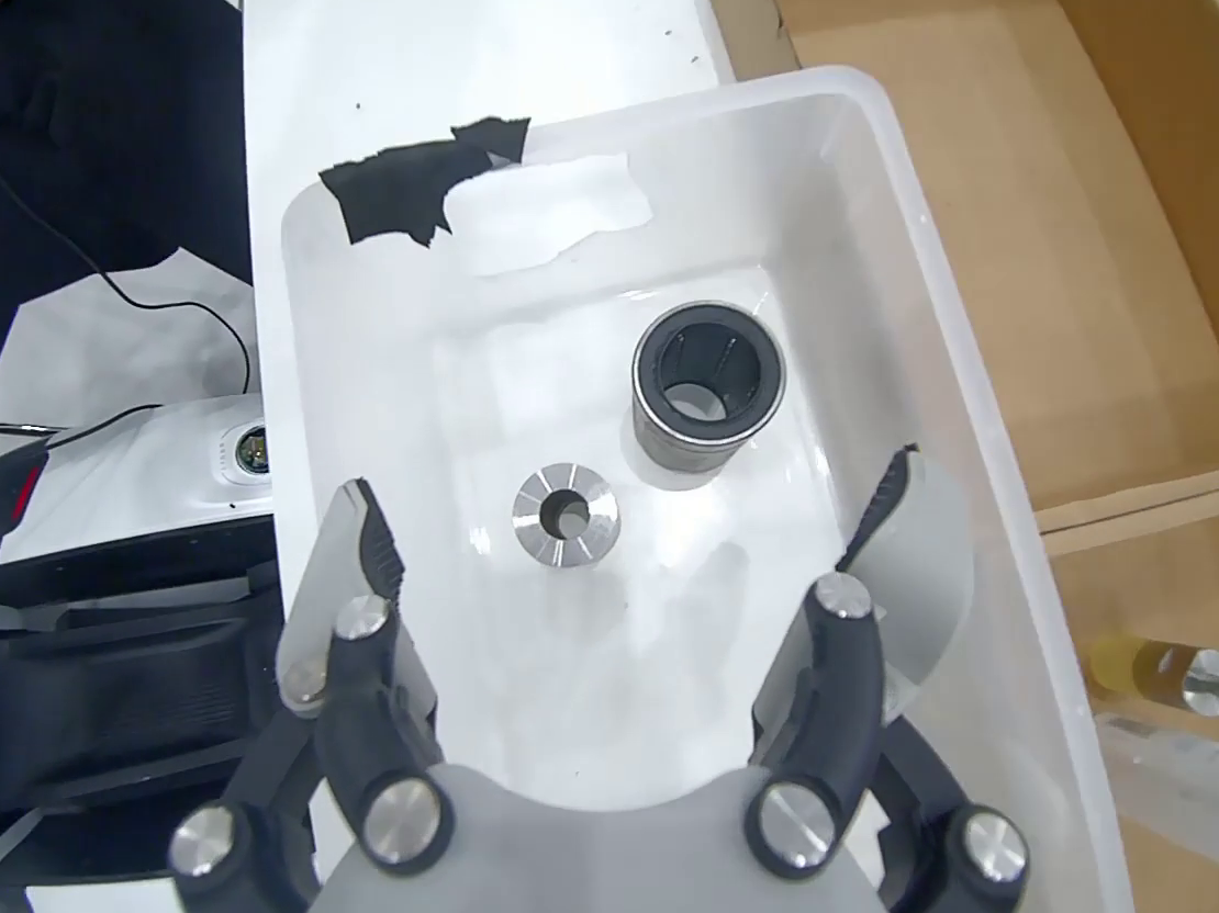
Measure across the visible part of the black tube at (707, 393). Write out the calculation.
Actual size ≈ 5.0 cm
Endpoints: (648, 329), (749, 438)
Apparent size = √((749 - 648)² + (438 - 329)²) = 149 px
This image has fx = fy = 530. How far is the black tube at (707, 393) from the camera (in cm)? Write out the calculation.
Distance from the camera = focal length × actual size / apparent size = 530 × 5.0 / 149 = 17.8 cm
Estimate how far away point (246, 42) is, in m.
0.291
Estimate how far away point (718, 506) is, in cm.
23.6
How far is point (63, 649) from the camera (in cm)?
49.0
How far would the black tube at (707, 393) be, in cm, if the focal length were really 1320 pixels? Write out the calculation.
Distance from the camera = focal length × actual size / apparent size = 1320 × 5.0 / 149 = 44.3 cm
